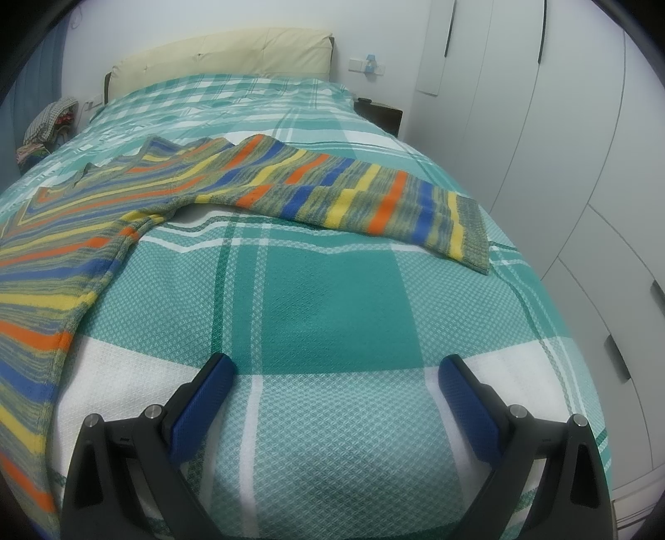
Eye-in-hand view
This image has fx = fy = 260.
1. What's the z-distance of pixel <373, 376> from the camera (mm)?
92 mm
2. What's the z-distance of pixel <278, 417> from the camera (mm)?
76 mm
3. What's the z-distance of pixel <148, 401> from the camera (mm)?
70 mm
4. What's the z-distance of pixel <487, 318> from the camera (mm)?
114 mm
5. What's the z-distance of pixel <489, 380> from the camera (mm)?
90 mm
6. What's the z-distance of pixel <238, 341> from the camera (mm)?
96 mm
